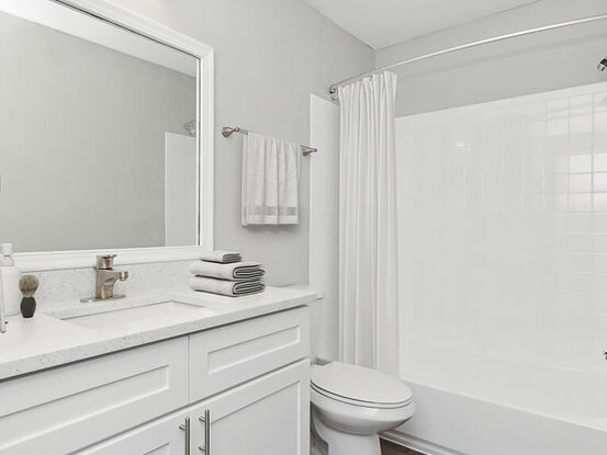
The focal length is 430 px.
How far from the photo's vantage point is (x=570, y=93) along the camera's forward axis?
2.51 m

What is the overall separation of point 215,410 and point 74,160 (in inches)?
37.8

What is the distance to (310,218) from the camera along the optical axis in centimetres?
254

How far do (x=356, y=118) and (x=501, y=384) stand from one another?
1732mm

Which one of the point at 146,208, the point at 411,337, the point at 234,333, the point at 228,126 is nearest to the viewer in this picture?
the point at 234,333

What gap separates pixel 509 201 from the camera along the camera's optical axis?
2.71 m

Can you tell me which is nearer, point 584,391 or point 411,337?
point 584,391

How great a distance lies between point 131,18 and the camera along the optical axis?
5.27ft

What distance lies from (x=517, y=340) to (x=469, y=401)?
84cm

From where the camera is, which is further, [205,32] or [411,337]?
[411,337]

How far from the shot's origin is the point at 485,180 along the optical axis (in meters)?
2.79

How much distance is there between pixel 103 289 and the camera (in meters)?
1.44

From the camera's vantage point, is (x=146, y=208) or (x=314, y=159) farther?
(x=314, y=159)

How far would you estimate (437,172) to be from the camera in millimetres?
2978

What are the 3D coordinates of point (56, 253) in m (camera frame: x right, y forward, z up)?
(-0.81, 1.39, -0.09)

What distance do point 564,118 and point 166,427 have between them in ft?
8.58

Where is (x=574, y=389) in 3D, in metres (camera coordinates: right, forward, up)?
(1.45, 2.37, -0.87)

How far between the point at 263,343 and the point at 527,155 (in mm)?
2107

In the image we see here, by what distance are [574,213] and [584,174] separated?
0.22m

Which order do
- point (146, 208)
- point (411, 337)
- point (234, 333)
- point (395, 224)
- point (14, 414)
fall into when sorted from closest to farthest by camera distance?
point (14, 414) < point (234, 333) < point (146, 208) < point (395, 224) < point (411, 337)

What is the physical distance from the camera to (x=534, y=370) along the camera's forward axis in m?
2.54

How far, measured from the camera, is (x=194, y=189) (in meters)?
1.86

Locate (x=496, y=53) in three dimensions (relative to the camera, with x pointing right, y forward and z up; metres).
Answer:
(1.19, 2.73, 1.08)
